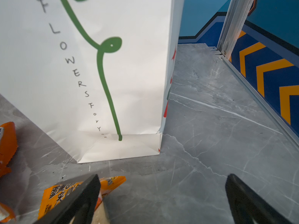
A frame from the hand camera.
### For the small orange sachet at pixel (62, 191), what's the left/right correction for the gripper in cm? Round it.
10 to the left

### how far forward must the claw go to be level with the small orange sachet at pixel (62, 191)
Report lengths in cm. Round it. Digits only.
2

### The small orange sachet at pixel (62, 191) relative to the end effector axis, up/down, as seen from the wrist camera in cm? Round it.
5 down

